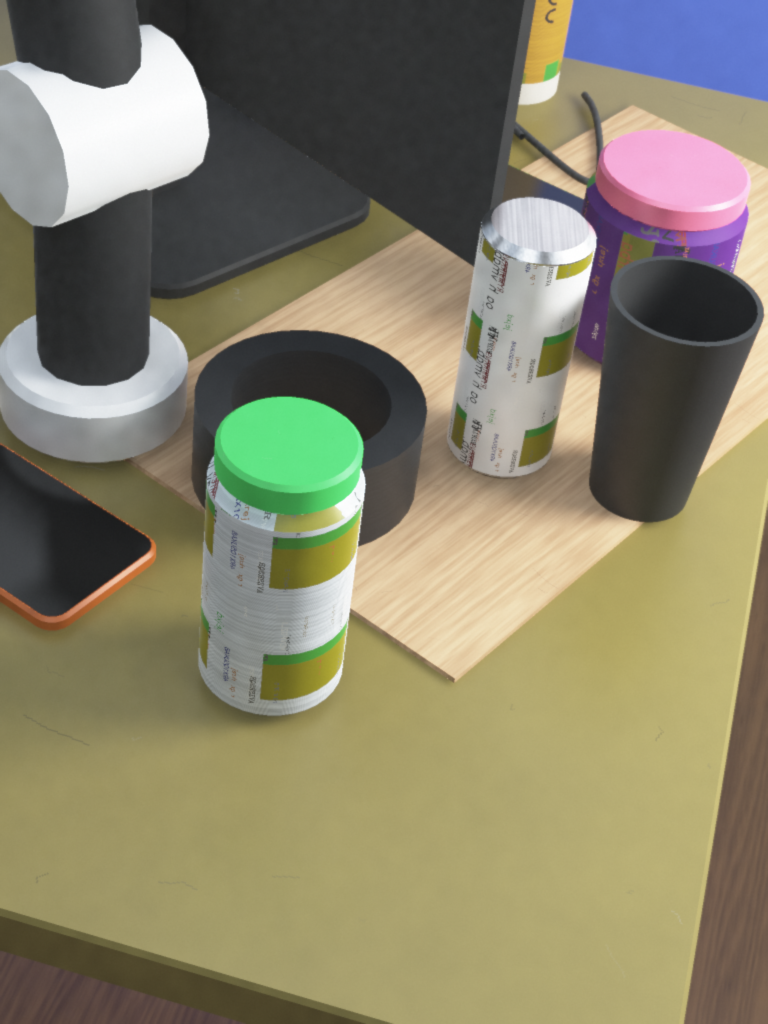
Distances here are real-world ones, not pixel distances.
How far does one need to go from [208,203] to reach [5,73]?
288 mm

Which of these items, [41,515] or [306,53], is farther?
[306,53]

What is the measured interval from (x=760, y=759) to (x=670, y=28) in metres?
0.735

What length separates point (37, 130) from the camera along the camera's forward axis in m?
0.747

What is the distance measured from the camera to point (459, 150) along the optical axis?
2.805ft

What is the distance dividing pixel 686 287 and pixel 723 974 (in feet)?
3.078

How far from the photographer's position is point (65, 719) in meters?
0.743

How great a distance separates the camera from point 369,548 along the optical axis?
835 mm

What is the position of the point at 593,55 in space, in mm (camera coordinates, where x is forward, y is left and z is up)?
(1545, -182, 396)

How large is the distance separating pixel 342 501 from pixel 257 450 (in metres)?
0.038

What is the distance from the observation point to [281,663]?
727mm

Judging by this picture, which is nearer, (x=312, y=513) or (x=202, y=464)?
(x=312, y=513)

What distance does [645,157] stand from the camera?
0.920 meters

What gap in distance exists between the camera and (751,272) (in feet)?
3.433

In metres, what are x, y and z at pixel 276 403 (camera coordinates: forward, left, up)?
(0.704, 0.043, 0.043)

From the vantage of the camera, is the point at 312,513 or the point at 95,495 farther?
the point at 95,495

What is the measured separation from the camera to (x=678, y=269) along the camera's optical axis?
2.752ft
